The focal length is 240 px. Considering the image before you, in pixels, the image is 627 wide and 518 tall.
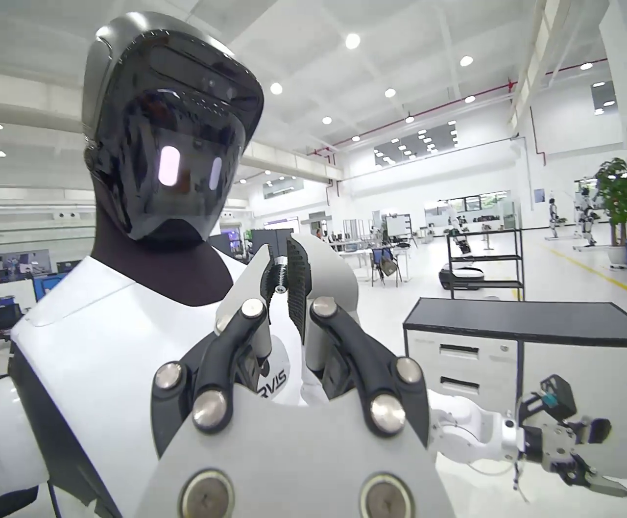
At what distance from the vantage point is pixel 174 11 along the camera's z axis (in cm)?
268.6

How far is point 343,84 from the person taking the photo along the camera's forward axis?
453.2 centimetres

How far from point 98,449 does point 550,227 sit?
7.219m

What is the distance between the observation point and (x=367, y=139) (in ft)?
21.768

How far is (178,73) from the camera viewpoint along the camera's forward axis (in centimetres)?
19.9

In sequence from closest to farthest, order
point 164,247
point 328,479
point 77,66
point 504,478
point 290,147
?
point 328,479, point 164,247, point 504,478, point 77,66, point 290,147

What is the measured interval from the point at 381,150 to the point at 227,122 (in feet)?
24.378

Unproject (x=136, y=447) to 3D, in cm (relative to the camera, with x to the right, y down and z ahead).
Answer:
(-12.3, 14.9, 17.2)

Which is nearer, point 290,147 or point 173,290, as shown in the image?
point 173,290

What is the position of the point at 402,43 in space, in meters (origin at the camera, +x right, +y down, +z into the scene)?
(1.731, -3.461, 3.689)

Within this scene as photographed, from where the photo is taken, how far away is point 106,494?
0.539 feet

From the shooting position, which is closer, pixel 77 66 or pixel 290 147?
pixel 77 66

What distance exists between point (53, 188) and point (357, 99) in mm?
6432

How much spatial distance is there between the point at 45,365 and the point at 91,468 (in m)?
0.086

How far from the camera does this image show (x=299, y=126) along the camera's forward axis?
5.836 m

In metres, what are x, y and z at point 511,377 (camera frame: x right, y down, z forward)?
(0.679, 0.403, 0.697)

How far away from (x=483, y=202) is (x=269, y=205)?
555.2 cm

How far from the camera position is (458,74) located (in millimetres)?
4427

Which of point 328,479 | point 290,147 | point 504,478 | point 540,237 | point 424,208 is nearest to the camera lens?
point 328,479

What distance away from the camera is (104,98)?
0.627 ft

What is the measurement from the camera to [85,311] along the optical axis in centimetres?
20.7

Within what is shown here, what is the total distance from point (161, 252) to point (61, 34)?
4522 mm

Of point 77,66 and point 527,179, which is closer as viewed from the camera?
point 77,66
